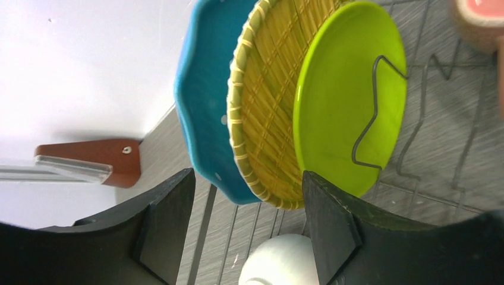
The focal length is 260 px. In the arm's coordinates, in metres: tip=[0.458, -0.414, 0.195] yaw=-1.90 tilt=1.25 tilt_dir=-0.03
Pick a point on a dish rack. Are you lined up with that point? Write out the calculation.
Dish rack: at (436, 187)
Where the gripper would land if lowered vertically: (352, 190)
Offset right in the picture ≈ 0.073 m
Offset up in the picture ≈ -0.001 m
Picture right, in the arm's axes = (cos(yaw), sin(yaw)) = (cos(-1.90), sin(-1.90)) = (-0.323, -0.946)
Picture up, in the arm's axes = (-sin(yaw), cos(yaw)) = (0.946, -0.323)
Move = offset right * picture right + offset up * picture up = 0.073 * (-0.323, -0.946) + (-0.001) * (0.946, -0.323) = (-0.025, -0.069) m
Target = tip + move = (0.458, -0.414) + (-0.025, -0.069) = (0.433, -0.483) m
Length of the move = sqrt((-0.025)^2 + (-0.069)^2) = 0.073 m
Lined up (within 0.02 m)? 0.073 >= 0.02, so no
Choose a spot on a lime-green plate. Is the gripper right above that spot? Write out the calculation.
Lime-green plate: at (358, 37)
Where the gripper would land if lowered vertically: (352, 190)
Offset right in the picture ≈ 0.056 m
Offset up in the picture ≈ 0.096 m
Picture right, in the arm's axes = (cos(yaw), sin(yaw)) = (cos(-1.90), sin(-1.90)) = (-0.323, -0.946)
Picture up, in the arm's axes = (-sin(yaw), cos(yaw)) = (0.946, -0.323)
Move = offset right * picture right + offset up * picture up = 0.056 * (-0.323, -0.946) + 0.096 * (0.946, -0.323) = (0.073, -0.084) m
Target = tip + move = (0.458, -0.414) + (0.073, -0.084) = (0.531, -0.498) m
Length of the move = sqrt(0.073^2 + (-0.084)^2) = 0.111 m
Lined up (within 0.02 m)? 0.111 >= 0.02, so no
